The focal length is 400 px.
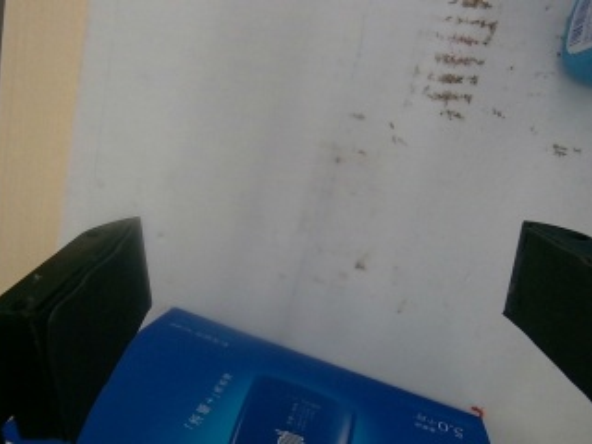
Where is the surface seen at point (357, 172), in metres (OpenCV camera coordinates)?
(0.042, -0.033, 0.276)

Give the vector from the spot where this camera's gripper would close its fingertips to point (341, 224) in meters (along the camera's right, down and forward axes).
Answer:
(0.025, -0.006, 0.170)

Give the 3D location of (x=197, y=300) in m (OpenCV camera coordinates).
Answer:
(-0.079, 0.063, 0.318)

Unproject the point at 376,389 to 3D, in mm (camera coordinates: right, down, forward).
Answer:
(57, 119, 286)

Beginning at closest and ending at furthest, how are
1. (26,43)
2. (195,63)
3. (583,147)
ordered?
(583,147) < (195,63) < (26,43)

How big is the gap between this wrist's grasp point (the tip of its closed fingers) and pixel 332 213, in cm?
17.2

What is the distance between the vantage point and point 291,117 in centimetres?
27.8

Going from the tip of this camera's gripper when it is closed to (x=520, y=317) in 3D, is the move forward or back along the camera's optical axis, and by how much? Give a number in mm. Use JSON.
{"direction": "back", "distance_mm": 20}

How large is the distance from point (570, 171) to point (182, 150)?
0.854ft

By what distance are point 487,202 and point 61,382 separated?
26.0 centimetres

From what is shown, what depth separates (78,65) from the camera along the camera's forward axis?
0.316 m

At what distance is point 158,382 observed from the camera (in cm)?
23.2

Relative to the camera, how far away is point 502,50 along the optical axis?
0.246 m

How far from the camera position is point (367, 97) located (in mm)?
266

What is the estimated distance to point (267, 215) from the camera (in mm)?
294

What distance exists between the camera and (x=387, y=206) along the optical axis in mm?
276

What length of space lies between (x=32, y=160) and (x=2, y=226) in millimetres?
76

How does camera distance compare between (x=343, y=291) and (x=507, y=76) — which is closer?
(x=507, y=76)

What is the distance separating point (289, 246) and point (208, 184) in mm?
77

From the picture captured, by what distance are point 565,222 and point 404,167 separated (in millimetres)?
106

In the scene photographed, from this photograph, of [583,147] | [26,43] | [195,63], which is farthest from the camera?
[26,43]

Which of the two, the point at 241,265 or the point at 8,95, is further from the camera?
the point at 8,95

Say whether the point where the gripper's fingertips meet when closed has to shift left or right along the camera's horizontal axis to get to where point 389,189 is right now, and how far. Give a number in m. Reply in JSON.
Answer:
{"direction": "right", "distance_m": 0.056}

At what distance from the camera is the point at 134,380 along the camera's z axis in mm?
228

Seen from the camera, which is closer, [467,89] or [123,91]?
[467,89]

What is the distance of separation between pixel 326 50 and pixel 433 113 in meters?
0.081

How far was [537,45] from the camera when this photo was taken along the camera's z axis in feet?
0.794
